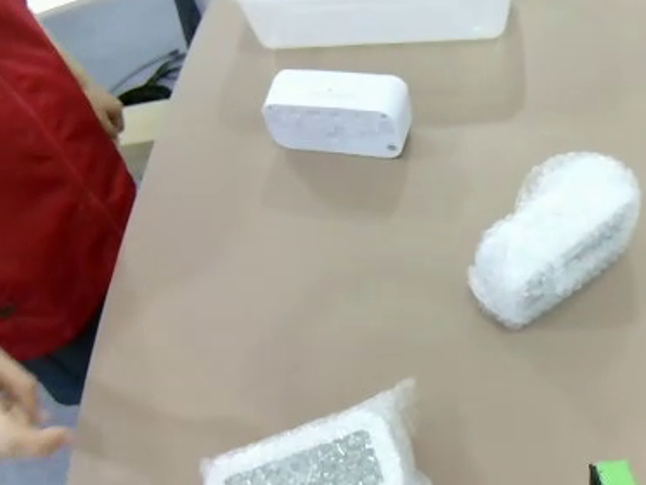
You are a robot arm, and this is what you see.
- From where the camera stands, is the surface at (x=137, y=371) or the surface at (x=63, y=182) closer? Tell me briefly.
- I'd say the surface at (x=137, y=371).
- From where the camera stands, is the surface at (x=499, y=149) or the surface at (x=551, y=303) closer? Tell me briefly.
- I'd say the surface at (x=551, y=303).
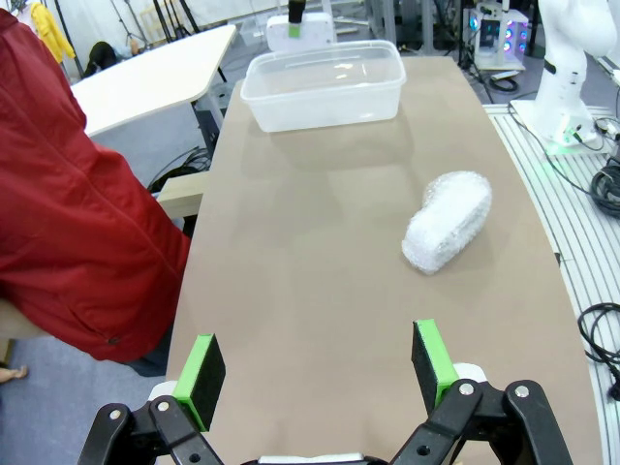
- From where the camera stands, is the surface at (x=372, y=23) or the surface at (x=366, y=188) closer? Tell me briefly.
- I'd say the surface at (x=366, y=188).
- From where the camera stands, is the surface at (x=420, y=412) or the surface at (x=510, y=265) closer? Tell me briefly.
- I'd say the surface at (x=420, y=412).
